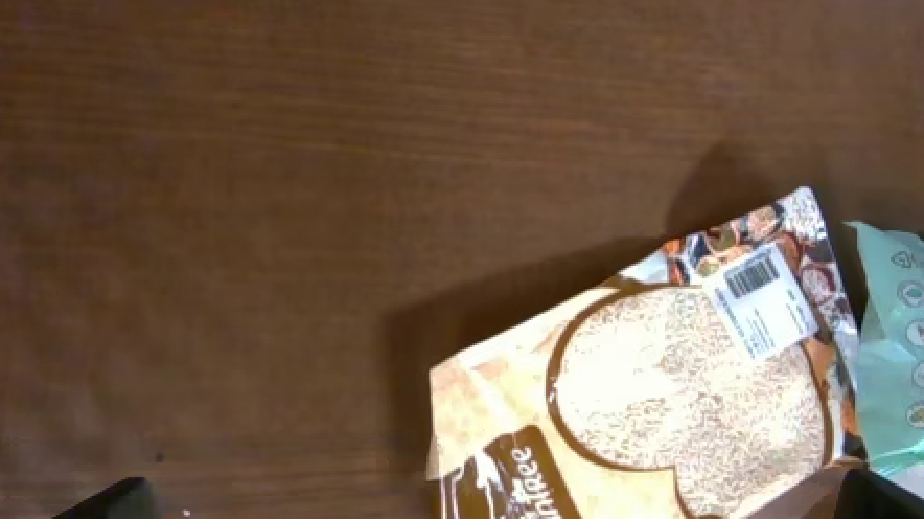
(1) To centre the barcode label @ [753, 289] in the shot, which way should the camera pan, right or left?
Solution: right
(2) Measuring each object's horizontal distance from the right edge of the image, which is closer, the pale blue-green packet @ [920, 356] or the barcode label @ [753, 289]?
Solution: the pale blue-green packet
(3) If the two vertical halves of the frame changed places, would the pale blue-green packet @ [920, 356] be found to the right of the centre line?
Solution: no
